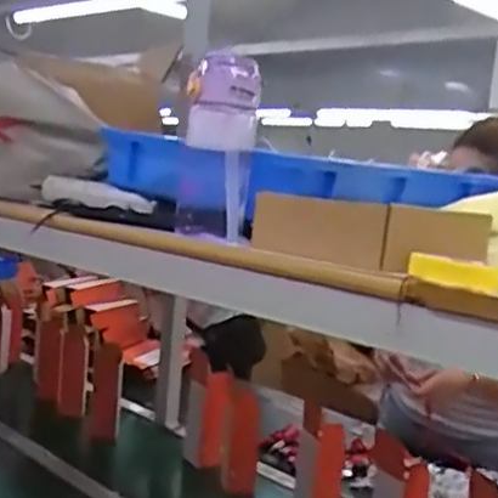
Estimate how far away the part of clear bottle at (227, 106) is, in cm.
80.6
